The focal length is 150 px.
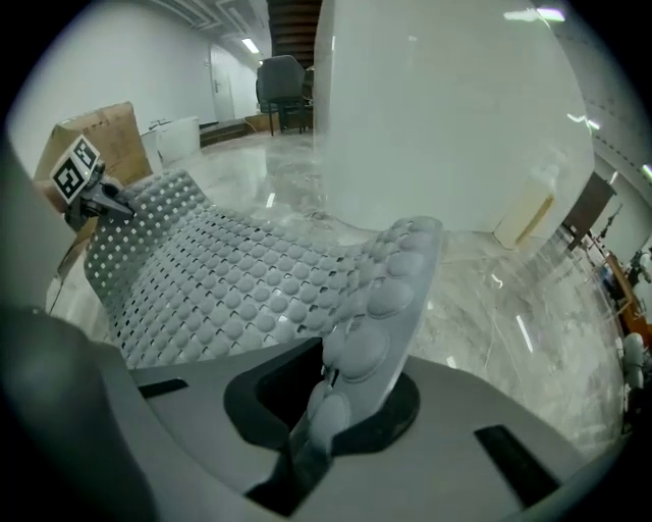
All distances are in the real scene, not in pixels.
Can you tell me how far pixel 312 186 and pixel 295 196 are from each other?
0.074m

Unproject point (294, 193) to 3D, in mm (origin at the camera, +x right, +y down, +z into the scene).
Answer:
(-85, -179, 379)

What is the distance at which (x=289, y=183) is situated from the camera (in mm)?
423

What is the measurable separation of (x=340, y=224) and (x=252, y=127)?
9.423 feet

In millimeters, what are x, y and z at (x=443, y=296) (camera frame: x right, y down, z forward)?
(177, 53, 198)

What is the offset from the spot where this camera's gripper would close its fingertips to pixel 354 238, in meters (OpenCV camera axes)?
(0.055, -0.095, 0.162)

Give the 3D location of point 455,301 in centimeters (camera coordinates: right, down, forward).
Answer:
(19.8, 6.1, 19.2)

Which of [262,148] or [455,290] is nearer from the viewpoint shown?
[455,290]

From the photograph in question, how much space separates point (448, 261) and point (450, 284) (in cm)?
5.5

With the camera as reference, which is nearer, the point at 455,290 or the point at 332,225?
the point at 455,290

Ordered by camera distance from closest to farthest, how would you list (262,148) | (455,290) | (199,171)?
(455,290)
(199,171)
(262,148)

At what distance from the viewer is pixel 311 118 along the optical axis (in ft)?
6.093

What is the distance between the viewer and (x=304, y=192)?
1.254 ft

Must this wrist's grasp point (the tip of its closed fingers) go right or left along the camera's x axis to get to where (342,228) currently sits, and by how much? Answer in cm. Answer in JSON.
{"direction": "right", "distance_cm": 3.6}

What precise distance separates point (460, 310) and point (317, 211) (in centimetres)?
31.9

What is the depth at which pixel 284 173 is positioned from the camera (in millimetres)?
476

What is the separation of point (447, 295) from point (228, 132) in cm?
290.2

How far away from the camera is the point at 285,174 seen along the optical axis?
0.469m

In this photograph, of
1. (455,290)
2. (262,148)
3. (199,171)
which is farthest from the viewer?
(262,148)

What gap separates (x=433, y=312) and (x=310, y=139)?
1.401 meters

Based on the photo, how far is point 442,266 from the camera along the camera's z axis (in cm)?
23.4

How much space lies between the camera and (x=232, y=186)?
425mm

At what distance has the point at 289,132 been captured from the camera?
1.522 meters

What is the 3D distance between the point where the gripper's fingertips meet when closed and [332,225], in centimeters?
22.1

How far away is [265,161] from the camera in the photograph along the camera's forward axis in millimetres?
598
